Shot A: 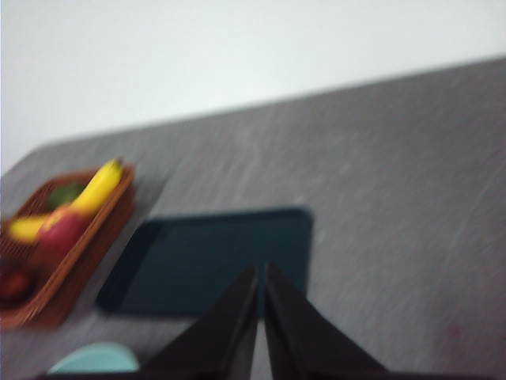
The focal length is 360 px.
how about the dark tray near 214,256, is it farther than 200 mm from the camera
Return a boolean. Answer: True
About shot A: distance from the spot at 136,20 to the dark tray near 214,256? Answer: Roughly 512 mm
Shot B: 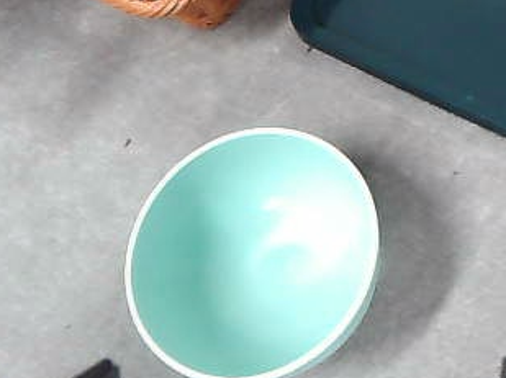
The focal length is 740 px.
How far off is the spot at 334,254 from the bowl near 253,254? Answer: Roughly 44 mm
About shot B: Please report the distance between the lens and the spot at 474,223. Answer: Roughly 347 mm
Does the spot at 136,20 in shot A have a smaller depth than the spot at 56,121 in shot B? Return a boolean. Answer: False
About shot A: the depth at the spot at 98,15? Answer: Roughly 704 mm
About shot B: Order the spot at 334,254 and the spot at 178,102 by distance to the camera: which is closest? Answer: The spot at 334,254
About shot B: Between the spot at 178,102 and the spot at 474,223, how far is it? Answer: Roughly 194 mm
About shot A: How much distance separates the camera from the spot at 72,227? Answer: Roughly 484 mm
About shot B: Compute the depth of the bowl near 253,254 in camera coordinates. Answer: Roughly 385 mm
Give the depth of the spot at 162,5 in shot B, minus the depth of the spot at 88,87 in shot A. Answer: -416 mm
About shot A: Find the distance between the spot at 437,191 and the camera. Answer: Roughly 428 mm
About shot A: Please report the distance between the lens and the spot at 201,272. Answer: Roughly 440 mm
